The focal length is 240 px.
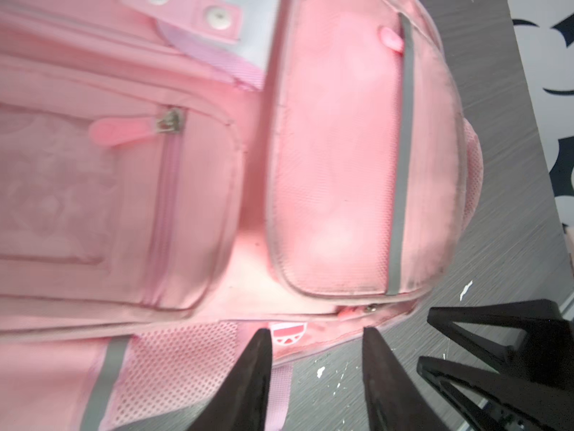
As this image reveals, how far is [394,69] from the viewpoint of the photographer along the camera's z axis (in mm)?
161

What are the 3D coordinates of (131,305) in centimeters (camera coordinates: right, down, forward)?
(-7.5, 4.1, 12.8)

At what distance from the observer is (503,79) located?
357 mm

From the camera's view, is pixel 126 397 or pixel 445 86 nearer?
pixel 126 397

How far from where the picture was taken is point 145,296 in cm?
12.8

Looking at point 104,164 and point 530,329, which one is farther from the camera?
point 530,329

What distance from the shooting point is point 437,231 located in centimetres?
17.6

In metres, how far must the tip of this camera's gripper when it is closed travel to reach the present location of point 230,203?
0.07

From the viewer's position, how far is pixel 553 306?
13.6 cm

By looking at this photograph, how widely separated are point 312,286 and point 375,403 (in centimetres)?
7.3

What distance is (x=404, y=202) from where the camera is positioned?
163 mm

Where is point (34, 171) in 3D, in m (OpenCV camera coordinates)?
(-0.104, -0.017, 0.113)

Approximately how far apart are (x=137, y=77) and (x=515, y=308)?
0.26 m

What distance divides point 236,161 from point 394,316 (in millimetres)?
169

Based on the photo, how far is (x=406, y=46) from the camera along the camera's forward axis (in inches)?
6.50

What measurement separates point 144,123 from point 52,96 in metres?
0.03

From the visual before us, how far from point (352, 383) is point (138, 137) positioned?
11.57 inches

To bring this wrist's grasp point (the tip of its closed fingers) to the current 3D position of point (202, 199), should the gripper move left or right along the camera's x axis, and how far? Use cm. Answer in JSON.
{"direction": "left", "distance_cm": 5.2}

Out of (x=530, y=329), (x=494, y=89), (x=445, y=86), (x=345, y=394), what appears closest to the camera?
(x=530, y=329)

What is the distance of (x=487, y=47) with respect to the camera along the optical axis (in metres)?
0.34

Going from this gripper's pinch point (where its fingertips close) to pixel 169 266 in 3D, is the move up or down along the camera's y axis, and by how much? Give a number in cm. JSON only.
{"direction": "up", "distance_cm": 2.4}

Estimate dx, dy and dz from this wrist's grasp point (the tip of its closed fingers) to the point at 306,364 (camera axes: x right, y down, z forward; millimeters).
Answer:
(12, 96, 157)

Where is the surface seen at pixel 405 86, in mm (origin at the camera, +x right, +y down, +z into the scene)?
(86, -87, 163)

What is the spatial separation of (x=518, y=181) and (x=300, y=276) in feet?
1.47

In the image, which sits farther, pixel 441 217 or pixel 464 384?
pixel 441 217

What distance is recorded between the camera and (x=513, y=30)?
369mm

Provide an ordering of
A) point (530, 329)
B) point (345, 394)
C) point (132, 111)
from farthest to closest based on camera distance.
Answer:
point (345, 394) > point (530, 329) > point (132, 111)
